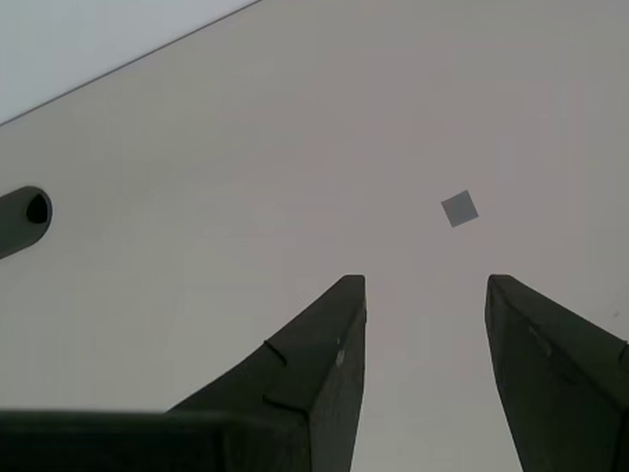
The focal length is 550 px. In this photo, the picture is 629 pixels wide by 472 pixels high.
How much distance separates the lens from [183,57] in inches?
21.19

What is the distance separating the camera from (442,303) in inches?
16.51

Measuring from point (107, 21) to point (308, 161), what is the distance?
0.743ft

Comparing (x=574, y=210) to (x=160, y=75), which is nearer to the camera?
(x=574, y=210)

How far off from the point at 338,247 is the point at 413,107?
0.443 ft

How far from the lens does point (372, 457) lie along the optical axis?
0.412 meters

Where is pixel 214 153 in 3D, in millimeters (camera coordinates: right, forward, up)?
(-90, 507, 76)

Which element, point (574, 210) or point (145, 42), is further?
point (145, 42)

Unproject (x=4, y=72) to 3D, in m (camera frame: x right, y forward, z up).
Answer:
(-0.286, 0.531, 0.153)

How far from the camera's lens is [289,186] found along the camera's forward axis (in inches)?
18.81

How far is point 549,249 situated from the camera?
0.401 meters

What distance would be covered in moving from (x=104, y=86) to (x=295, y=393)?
0.566 metres

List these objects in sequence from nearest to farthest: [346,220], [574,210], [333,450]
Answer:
1. [333,450]
2. [574,210]
3. [346,220]

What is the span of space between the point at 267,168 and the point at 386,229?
122 mm

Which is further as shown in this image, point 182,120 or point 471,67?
point 182,120

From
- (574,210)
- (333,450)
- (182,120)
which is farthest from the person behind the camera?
(182,120)

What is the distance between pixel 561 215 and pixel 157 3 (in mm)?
399

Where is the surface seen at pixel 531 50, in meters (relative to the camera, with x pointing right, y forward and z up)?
(0.180, 0.432, 0.155)

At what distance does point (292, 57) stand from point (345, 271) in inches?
8.07

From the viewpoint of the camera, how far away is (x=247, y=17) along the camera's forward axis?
0.524 metres

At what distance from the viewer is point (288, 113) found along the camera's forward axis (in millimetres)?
492

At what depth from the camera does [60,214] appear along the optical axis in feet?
1.797

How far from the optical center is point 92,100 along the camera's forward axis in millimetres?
563
